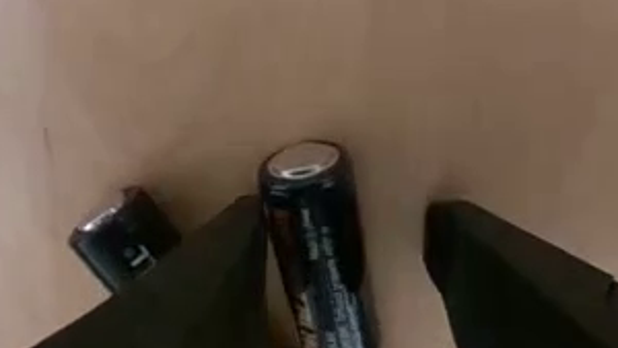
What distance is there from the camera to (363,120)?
85 mm

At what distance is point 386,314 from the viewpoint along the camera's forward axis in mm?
100

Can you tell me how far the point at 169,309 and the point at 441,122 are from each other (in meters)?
0.040

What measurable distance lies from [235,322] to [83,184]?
0.102 feet

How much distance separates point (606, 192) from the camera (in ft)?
0.283

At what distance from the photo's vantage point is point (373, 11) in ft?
0.253

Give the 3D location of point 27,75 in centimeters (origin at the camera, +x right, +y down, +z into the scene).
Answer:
(-3.6, -1.3, 8.5)

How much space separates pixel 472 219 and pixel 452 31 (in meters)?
0.027

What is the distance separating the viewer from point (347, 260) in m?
0.095

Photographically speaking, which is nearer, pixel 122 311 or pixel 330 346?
pixel 122 311

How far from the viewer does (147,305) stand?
6.9cm

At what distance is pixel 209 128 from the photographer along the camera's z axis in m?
0.087

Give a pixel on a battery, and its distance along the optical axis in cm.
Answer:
[320, 270], 9.5 cm

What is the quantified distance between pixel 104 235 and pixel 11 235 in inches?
0.63

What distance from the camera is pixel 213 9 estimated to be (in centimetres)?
7.9

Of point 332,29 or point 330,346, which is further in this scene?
point 330,346

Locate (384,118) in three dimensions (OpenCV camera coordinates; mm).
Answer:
(9, -7, 84)

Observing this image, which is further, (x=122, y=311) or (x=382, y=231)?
(x=382, y=231)
